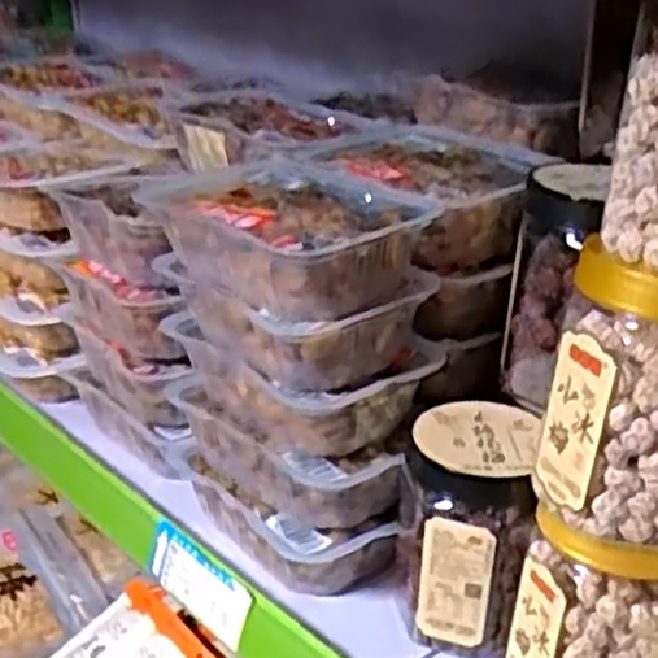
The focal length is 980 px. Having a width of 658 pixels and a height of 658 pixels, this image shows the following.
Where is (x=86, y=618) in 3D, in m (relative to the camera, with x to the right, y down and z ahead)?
(-0.262, 0.312, 1.030)

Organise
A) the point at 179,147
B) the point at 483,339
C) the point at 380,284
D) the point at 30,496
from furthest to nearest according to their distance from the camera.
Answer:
the point at 30,496 > the point at 179,147 > the point at 483,339 > the point at 380,284

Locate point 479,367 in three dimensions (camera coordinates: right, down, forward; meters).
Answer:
(0.096, 0.025, 0.622)

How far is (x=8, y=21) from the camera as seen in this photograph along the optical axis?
115.0 centimetres

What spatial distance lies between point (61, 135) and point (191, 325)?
1.171ft

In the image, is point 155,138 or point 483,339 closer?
point 483,339

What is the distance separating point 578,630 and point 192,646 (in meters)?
0.53

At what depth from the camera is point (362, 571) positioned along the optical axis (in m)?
0.60

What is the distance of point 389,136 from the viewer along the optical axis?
71.8 centimetres

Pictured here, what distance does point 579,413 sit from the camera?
42.9 cm

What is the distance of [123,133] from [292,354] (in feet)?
1.26

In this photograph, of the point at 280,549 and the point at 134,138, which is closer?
the point at 280,549

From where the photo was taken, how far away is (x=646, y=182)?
39.8cm

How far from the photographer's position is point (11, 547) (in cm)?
107.3

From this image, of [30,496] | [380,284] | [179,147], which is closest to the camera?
[380,284]

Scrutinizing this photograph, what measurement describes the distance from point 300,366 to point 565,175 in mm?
180

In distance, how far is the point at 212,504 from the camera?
2.102 ft

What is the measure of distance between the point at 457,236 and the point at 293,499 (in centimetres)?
18.0

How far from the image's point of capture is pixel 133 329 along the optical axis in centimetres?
65.9

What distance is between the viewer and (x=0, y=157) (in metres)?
0.93

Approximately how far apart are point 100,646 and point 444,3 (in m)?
0.77

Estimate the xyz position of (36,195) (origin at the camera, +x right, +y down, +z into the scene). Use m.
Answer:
(-0.216, -0.097, 0.748)

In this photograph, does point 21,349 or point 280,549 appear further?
point 21,349
